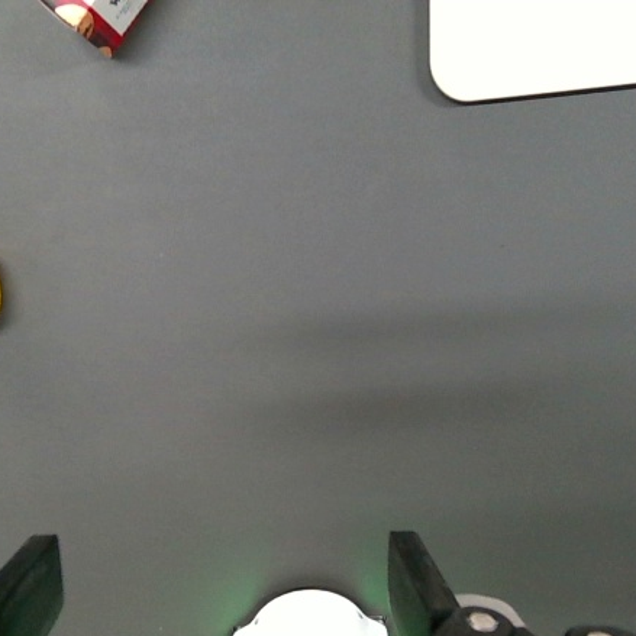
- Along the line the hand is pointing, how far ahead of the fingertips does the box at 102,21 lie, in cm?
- 32 centimetres
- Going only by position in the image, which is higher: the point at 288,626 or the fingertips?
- The fingertips
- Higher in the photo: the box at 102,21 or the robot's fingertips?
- The box at 102,21
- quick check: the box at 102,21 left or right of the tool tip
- Left
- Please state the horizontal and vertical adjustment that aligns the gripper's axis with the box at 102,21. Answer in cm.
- Left 11 centimetres, then up 27 centimetres
